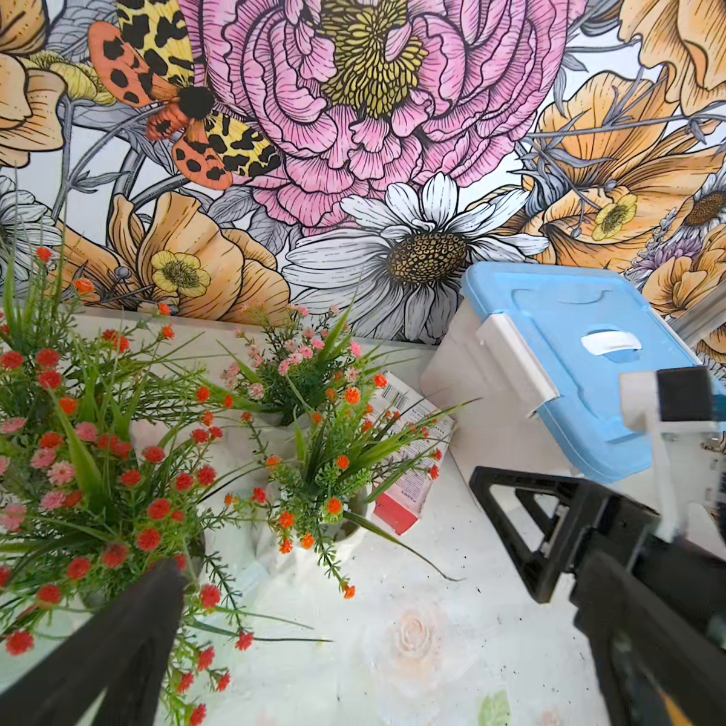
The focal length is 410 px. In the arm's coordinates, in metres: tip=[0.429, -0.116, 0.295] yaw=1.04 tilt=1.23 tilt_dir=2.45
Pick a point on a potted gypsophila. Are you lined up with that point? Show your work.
Potted gypsophila: pixel (91, 503)
Spot straight below the gripper: (227, 686)
Gap right in the picture ≈ -0.098 m
Gap up in the picture ≈ 0.058 m
Picture right, in the arm's axes = (cos(yaw), sin(yaw)) = (cos(1.04), sin(1.04)) = (0.506, 0.862)
Picture up, in the arm's axes = (-sin(yaw), cos(yaw)) = (-0.862, 0.506)
Move = gap right × picture right + gap up × picture up = -0.098 × (0.506, 0.862) + 0.058 × (-0.862, 0.506) = (-0.100, -0.055) m
Target = tip + move = (0.429, -0.116) + (-0.100, -0.055) = (0.329, -0.171) m
Length of the move = √((-0.100)² + (-0.055)²) = 0.114 m
Lined up (within 0.02 m)? 0.114 ≥ 0.02, so no
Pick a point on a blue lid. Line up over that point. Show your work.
Blue lid: pixel (563, 304)
Spot straight below the gripper: (227, 686)
Gap right in the picture ≈ 0.275 m
Gap up in the picture ≈ 0.328 m
Picture right, in the arm's axes = (cos(yaw), sin(yaw)) = (cos(1.04), sin(1.04)) = (0.506, 0.862)
Picture up, in the arm's axes = (-sin(yaw), cos(yaw)) = (-0.862, 0.506)
Move = gap right × picture right + gap up × picture up = 0.275 × (0.506, 0.862) + 0.328 × (-0.862, 0.506) = (-0.144, 0.403) m
Target = tip + move = (0.429, -0.116) + (-0.144, 0.403) = (0.285, 0.287) m
Length of the move = √((-0.144)² + 0.403²) = 0.428 m
Lined up before moving (within 0.02 m)? 0.428 ≥ 0.02, so no
